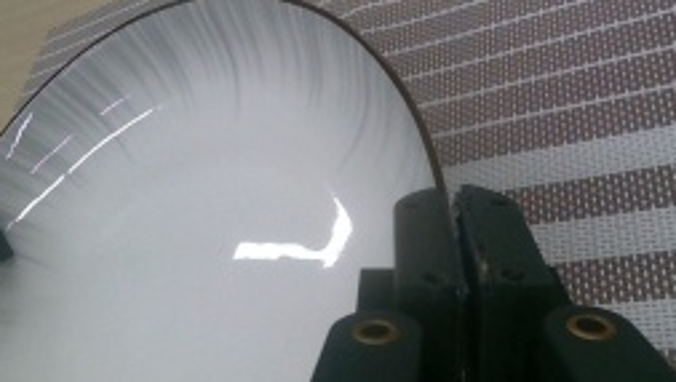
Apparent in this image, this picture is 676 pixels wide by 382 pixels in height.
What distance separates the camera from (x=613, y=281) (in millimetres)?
135

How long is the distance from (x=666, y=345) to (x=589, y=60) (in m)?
0.085

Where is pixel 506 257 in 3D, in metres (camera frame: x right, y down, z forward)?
(0.024, 0.009, 0.079)

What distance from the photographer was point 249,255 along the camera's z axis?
18.6 cm

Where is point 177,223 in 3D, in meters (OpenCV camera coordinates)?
(-0.053, 0.011, 0.201)

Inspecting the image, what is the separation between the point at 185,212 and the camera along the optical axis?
200 millimetres

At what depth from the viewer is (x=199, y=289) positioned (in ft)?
0.627

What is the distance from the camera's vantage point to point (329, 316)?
163mm

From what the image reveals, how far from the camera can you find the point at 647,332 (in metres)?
0.126

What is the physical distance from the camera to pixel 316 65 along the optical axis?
0.578 feet

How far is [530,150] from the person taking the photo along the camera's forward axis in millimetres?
162

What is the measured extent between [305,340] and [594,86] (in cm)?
10.9

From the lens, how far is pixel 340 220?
0.170m

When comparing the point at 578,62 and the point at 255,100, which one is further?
the point at 255,100

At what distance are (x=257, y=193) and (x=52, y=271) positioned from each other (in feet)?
0.263

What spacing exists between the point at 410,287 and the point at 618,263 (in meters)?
0.084

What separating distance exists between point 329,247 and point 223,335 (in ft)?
0.143

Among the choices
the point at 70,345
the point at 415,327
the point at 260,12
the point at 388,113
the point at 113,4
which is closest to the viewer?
the point at 415,327

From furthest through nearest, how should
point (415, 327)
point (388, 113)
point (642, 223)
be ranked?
1. point (388, 113)
2. point (642, 223)
3. point (415, 327)

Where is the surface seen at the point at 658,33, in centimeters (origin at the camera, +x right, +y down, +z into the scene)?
(9.1, -4.5, 15.6)

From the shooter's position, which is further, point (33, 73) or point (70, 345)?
point (33, 73)

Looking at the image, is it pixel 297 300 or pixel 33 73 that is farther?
pixel 33 73

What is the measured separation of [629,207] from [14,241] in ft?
0.642
